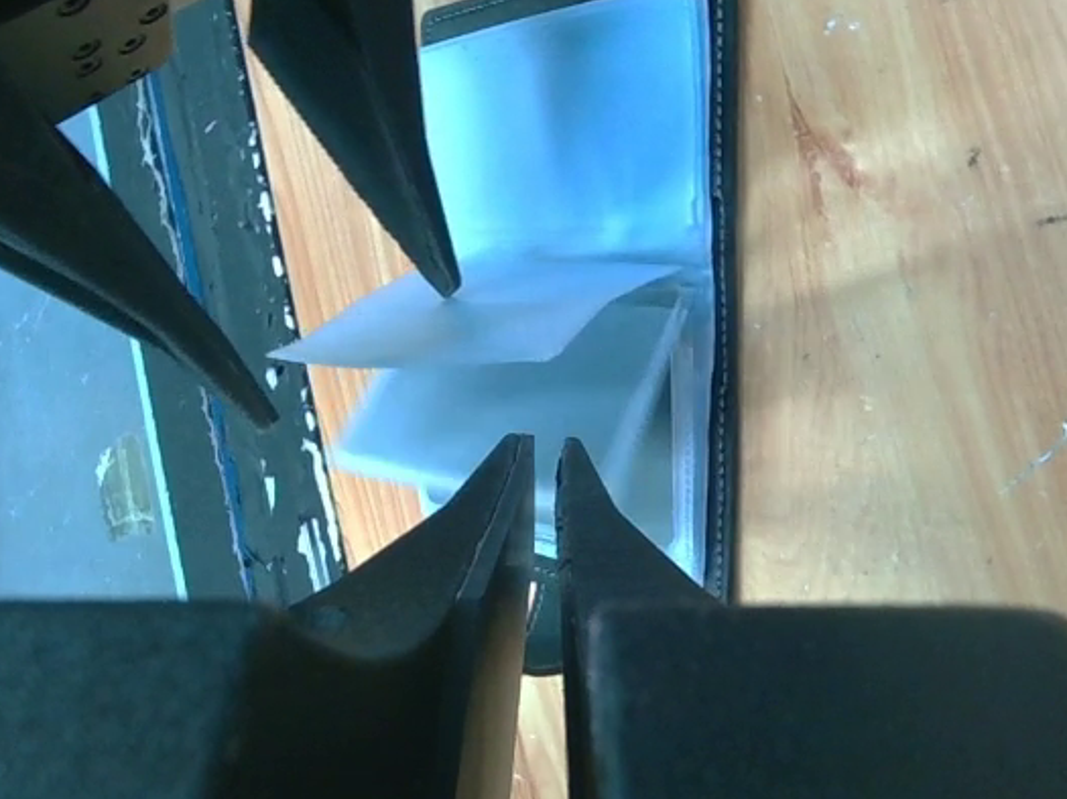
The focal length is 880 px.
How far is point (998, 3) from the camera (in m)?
0.159
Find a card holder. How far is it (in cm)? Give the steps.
Position in the image: (580, 64)
Edge pixels: (362, 300), (736, 300)
Apparent span = 736 - 362 = 374 px
True span ≈ 9.6 cm
Distance from the camera = focal length × true span / apparent span = 880 × 9.6 / 374 = 22.6 cm
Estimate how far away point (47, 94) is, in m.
0.172
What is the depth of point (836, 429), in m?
0.185
